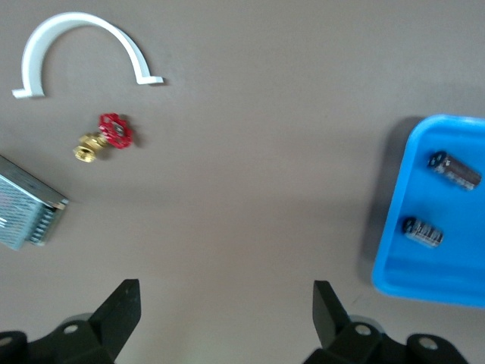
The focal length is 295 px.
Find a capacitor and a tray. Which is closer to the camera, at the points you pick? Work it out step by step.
Capacitor: pixel (454, 170), depth ~ 38.1 cm
Tray: pixel (447, 258), depth ~ 44.6 cm
Comparison: 38.1 < 44.6
Closer: capacitor
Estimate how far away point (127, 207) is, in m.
0.45
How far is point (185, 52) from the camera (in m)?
0.39
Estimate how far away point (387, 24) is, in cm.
36.6
